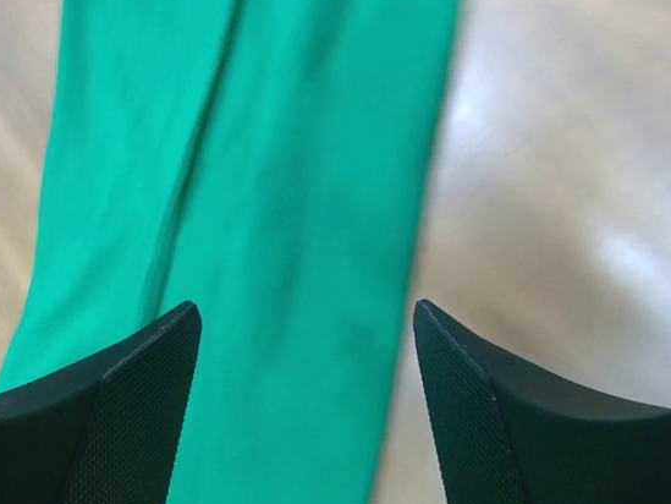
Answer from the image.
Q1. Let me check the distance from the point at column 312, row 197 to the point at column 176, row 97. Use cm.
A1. About 9.7 centimetres

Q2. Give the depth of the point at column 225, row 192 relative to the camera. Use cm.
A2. About 24.5 centimetres

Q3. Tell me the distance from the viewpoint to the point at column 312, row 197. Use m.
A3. About 0.223 metres

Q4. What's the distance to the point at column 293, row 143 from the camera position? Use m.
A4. About 0.224 metres

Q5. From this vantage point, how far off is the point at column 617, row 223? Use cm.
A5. About 18.1 centimetres

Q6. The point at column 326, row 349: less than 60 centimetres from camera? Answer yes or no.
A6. Yes

